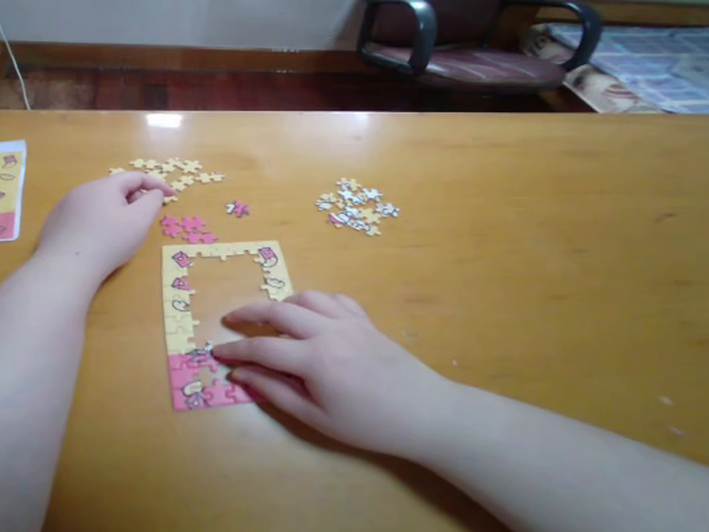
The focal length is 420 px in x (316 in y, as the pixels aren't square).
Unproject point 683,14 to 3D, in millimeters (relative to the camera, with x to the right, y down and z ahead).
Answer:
(1202, -1267, 1824)

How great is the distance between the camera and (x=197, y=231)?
343mm

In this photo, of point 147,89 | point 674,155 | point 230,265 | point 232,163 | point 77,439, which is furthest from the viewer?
point 147,89

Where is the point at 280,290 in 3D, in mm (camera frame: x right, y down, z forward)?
(-58, 27, 349)

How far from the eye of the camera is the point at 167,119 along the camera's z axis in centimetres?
40.0

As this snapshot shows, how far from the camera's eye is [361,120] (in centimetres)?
51.1

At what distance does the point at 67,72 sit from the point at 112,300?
1.739m

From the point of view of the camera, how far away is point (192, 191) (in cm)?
36.2

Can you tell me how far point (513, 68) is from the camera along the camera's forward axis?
138.4 cm

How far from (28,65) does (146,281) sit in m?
1.819

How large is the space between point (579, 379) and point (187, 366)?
28.6cm

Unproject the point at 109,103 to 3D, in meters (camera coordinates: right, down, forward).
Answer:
(-0.889, -0.802, 1.291)

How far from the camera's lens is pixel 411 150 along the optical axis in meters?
0.502

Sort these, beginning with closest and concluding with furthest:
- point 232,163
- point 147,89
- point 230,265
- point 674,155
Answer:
point 230,265 → point 232,163 → point 674,155 → point 147,89

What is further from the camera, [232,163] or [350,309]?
[232,163]

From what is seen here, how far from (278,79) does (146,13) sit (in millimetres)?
640

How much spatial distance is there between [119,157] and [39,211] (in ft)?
0.350

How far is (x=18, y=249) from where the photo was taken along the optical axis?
0.909ft

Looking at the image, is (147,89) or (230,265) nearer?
(230,265)

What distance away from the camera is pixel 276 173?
1.354ft

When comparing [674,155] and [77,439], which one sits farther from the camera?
[674,155]

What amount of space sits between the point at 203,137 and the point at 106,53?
1.564 metres

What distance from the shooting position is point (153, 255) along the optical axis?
31.6 cm
